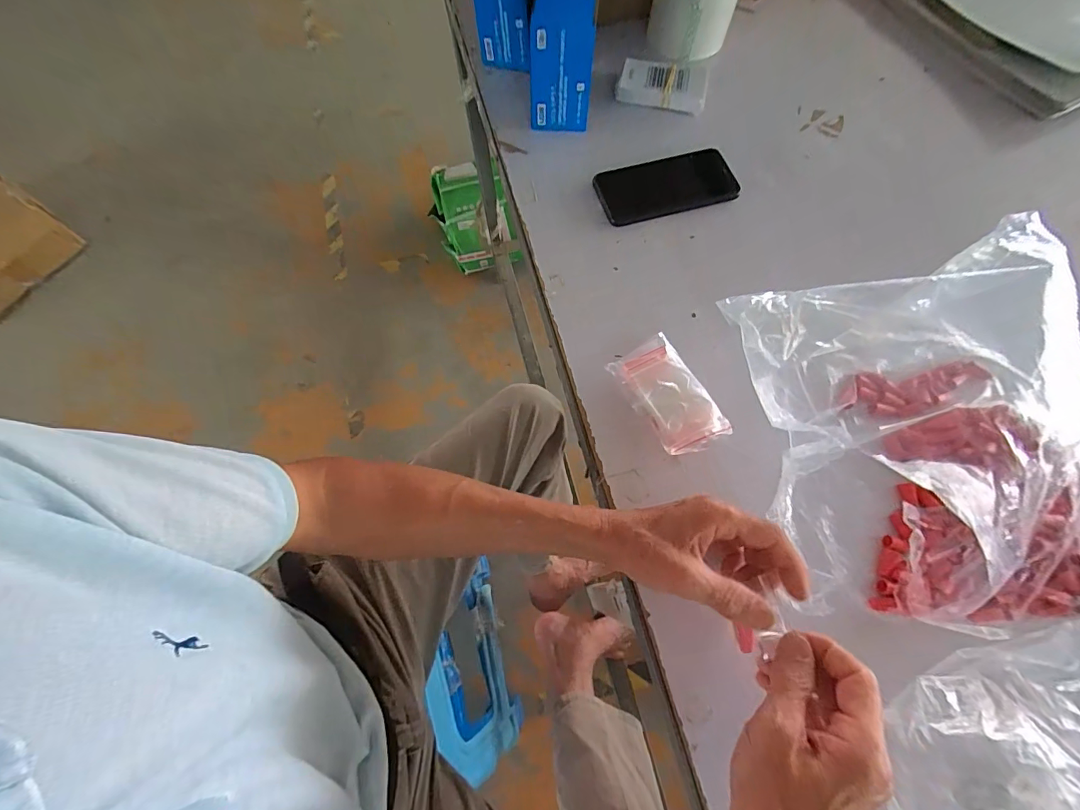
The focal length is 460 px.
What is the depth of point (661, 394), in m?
0.415
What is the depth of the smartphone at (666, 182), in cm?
52.8
